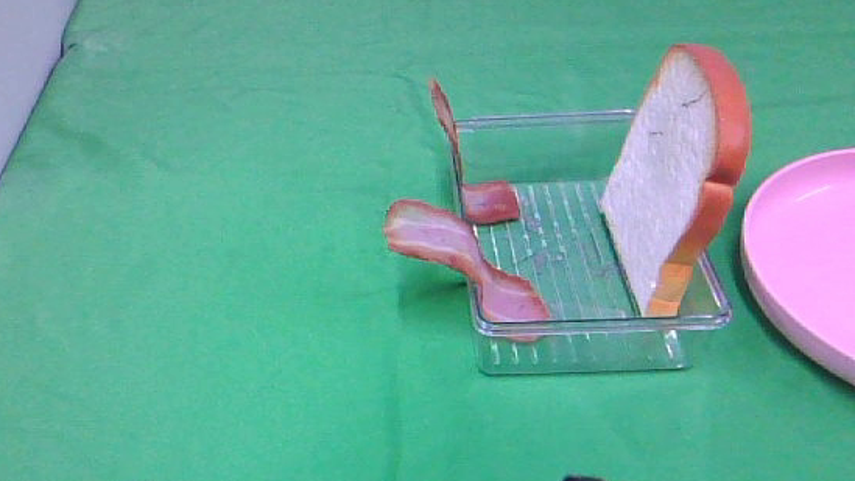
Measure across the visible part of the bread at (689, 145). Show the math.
True size ≈ 13.6 cm
Edges: (630, 286), (725, 59)
Size in pixels = √((725 - 630)² + (286 - 59)²) = 246 px
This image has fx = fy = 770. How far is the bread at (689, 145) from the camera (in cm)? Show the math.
Distance = focal length × true size / size in pixels = 770 × 13.6 / 246 = 42.6 cm
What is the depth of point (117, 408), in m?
0.43
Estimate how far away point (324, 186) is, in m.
0.56
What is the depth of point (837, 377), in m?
0.43
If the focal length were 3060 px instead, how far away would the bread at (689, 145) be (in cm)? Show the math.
Distance = focal length × true size / size in pixels = 3060 × 13.6 / 246 = 169.2 cm
